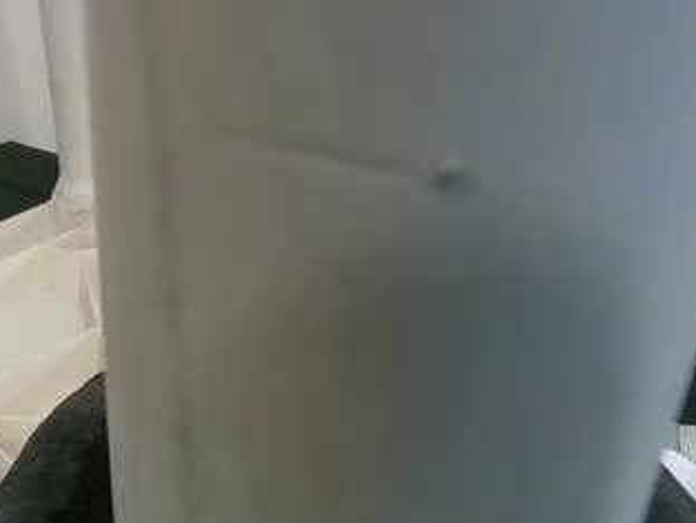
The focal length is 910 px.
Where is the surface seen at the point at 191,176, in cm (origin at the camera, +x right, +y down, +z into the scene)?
(-1.0, -0.5, 5.5)

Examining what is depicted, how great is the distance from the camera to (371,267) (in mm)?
53

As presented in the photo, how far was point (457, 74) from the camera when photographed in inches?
1.95

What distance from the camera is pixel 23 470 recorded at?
0.233 feet

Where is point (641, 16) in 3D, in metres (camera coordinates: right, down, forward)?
(0.015, -0.013, 0.049)

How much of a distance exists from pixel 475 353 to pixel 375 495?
11 mm

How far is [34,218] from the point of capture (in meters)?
0.674

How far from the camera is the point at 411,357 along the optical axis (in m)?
0.055

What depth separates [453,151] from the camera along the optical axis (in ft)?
0.166

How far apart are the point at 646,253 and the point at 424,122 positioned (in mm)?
16

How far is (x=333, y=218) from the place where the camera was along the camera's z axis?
0.172 ft

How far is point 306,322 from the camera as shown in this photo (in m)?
0.055

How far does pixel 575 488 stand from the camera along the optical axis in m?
0.062

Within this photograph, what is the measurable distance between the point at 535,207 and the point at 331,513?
0.023m

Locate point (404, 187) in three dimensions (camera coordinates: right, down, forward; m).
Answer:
(0.003, -0.004, 0.051)

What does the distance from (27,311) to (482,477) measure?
0.557 m

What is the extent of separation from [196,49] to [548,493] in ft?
0.118
